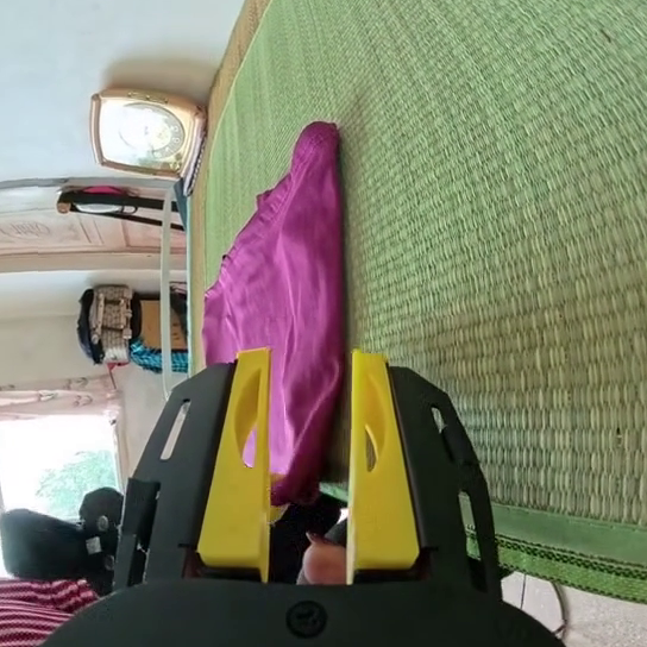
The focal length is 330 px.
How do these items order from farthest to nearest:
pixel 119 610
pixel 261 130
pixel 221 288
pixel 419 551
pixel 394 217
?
1. pixel 221 288
2. pixel 261 130
3. pixel 394 217
4. pixel 419 551
5. pixel 119 610

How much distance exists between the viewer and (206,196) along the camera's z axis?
649 millimetres

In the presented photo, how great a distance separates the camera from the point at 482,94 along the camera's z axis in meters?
0.11

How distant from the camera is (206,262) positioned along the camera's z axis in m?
0.62

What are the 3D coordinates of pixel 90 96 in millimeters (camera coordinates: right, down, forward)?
(-527, -554, 571)

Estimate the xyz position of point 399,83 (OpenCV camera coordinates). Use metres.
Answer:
(0.041, -0.126, 0.151)

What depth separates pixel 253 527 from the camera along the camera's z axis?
60 mm

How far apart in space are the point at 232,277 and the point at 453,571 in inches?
15.11

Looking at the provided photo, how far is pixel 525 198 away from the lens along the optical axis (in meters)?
0.10

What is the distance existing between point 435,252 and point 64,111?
37.31 inches

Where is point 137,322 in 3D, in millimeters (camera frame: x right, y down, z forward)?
(-1063, -25, 1736)

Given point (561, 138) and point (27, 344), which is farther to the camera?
point (27, 344)

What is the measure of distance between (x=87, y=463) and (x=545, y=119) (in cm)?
277.4

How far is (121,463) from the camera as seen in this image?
192.0 cm

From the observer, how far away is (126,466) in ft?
6.36

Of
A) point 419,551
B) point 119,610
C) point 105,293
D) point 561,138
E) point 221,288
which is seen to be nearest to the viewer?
point 119,610

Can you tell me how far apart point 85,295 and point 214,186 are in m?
1.44

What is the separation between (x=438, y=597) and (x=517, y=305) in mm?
88

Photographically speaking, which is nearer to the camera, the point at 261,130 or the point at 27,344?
the point at 261,130

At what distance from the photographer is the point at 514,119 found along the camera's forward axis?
9.8cm

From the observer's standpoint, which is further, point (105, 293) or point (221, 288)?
point (105, 293)

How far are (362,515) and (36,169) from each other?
47.59 inches

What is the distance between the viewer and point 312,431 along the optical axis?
17.0 centimetres
